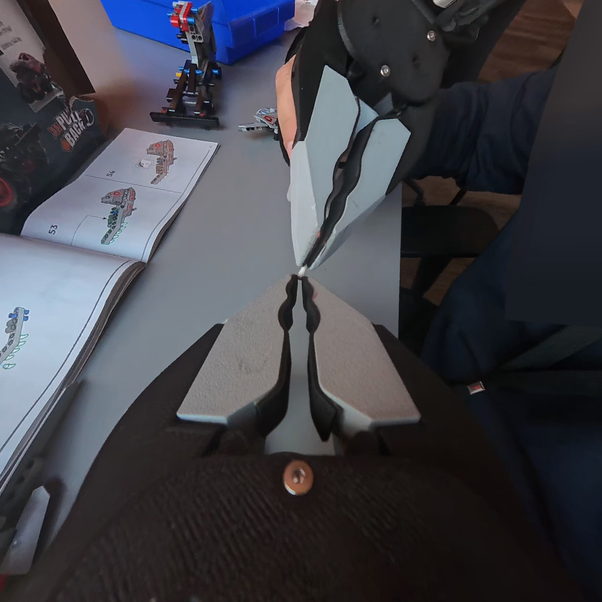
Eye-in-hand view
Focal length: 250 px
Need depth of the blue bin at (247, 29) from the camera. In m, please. Roughly 0.408 m from the viewpoint.
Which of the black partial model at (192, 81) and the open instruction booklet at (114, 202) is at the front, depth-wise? Going with the open instruction booklet.
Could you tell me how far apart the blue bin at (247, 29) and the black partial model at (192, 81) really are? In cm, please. That's roughly 16.6 cm.
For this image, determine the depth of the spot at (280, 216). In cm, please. Roughly 27.7 cm from the viewpoint.
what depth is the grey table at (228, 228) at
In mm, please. Depth: 264 mm.
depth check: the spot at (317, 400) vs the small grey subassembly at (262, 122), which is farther The small grey subassembly at (262, 122) is the more distant one.
